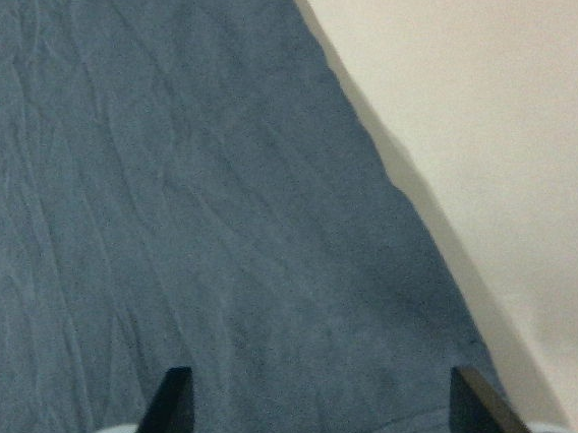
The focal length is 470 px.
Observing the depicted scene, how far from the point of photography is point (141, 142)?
0.263 m

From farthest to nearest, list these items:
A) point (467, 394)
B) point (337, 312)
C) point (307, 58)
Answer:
point (307, 58) > point (337, 312) > point (467, 394)

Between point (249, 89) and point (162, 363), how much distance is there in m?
0.145

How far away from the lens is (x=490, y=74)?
0.191 m

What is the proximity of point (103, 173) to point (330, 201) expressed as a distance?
0.144 m

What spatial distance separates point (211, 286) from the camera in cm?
22.8

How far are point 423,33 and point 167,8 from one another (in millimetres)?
150

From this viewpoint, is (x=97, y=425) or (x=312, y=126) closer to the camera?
(x=312, y=126)

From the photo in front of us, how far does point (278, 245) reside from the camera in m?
0.217

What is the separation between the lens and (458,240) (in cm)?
18.7

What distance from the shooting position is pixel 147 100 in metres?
0.266

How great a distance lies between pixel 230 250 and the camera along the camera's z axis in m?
0.227

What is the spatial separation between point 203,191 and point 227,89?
0.179 feet

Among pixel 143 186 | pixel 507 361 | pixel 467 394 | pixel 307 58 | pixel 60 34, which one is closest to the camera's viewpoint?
pixel 467 394

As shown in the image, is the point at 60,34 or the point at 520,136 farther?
the point at 60,34

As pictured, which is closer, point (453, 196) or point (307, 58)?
point (453, 196)

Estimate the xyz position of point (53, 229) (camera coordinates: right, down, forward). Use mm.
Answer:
(-145, 8, 287)

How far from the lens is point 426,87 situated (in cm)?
20.2

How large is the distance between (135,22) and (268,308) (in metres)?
0.191

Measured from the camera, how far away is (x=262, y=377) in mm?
211

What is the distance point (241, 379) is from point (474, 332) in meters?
0.103

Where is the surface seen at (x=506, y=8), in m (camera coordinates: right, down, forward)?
(0.089, -0.086, 0.192)

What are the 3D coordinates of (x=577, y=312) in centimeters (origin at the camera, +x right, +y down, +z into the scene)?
(10.2, 3.4, 16.7)
